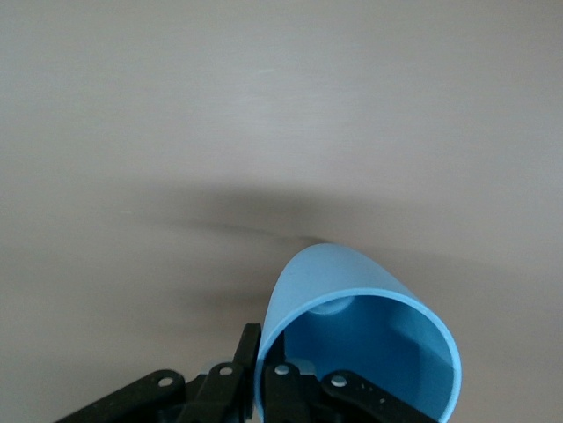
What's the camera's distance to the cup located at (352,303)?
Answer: ~9.3 inches.
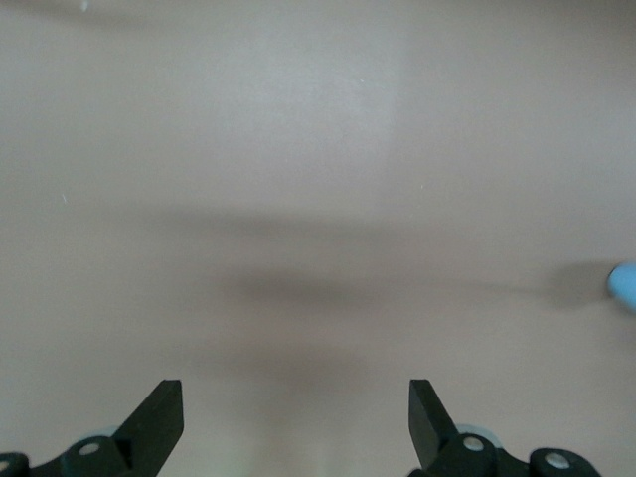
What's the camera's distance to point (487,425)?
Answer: ~25.4 inches.
